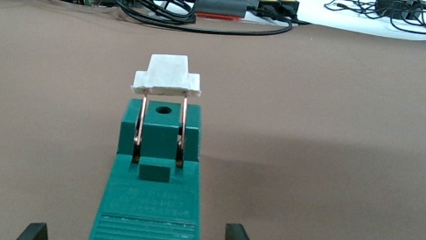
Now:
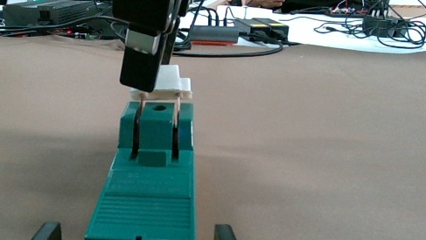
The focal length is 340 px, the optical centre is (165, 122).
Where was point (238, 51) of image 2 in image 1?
[245, 28]
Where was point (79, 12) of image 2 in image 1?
out of view
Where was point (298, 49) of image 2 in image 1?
[308, 29]
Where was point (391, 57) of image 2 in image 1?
[403, 44]
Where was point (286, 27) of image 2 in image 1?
[296, 3]
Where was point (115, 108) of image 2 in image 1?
[115, 92]
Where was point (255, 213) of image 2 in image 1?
[260, 230]
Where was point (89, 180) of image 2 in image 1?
[84, 180]
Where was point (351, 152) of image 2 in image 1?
[361, 159]
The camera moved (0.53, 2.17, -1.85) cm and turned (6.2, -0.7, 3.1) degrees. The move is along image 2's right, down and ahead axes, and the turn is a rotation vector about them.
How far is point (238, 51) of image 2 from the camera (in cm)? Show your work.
In image 1: (245, 28)
Lens distortion: small
With the camera's turn undone = (245, 28) rotated by (-6.2, 0.7, -3.1) degrees = (243, 62)
Disparity in y = 62 - 51 = 11 px
Pixels from centre = 62 - 122 = -60 px
Depth = (focal length * move down - pixels from centre * move ahead) / disparity = (340 * 2.17 - (-60) * (-1.85)) / 11 = (737.8 - 111) / 11 = 626.8 / 11 = 57.0 cm
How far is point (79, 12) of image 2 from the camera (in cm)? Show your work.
In image 1: out of view, so can't triangulate
Depth: about 73.5 cm
